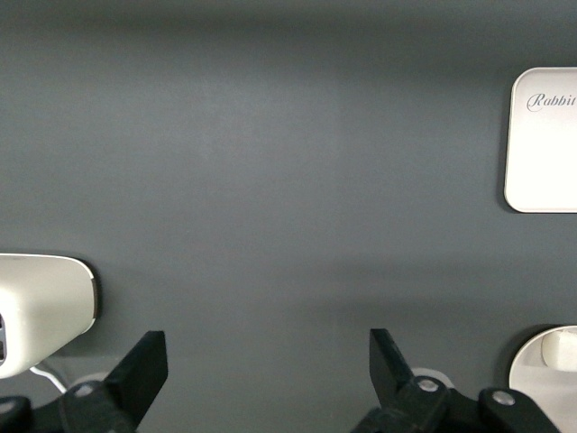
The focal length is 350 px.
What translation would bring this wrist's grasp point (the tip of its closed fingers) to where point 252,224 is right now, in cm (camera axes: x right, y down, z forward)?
(-5.3, -5.6, 41.1)

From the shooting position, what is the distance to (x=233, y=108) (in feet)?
1.815

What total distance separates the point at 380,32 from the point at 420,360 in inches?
21.30

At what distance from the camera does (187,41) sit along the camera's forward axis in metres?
0.542

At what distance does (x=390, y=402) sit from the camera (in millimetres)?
104

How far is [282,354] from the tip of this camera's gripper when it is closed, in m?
0.470

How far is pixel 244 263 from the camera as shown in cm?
58.4

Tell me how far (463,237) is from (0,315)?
0.661 meters

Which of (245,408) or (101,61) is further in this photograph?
(245,408)

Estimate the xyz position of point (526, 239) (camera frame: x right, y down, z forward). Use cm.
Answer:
(38.6, 3.1, 56.8)

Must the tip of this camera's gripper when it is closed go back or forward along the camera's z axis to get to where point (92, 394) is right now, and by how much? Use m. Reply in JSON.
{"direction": "back", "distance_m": 0.061}

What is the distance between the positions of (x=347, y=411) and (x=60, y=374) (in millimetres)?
513

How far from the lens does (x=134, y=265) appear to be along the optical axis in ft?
1.932

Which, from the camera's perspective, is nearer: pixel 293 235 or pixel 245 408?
pixel 293 235

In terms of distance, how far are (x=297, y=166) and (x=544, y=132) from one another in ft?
1.283

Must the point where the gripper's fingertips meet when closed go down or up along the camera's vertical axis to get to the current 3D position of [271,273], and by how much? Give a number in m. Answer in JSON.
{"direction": "down", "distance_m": 0.027}

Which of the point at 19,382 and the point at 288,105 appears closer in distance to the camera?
the point at 288,105

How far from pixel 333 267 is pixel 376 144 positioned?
210 millimetres

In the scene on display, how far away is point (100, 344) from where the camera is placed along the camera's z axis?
60.8 centimetres

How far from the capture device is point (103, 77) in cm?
55.2

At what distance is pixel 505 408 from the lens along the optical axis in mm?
92

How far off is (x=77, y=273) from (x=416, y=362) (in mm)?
583

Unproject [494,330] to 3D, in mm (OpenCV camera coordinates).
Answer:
(345, 187, 588)

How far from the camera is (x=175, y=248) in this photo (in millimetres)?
583

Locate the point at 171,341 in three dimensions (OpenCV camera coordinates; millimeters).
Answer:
(-208, 210, 604)
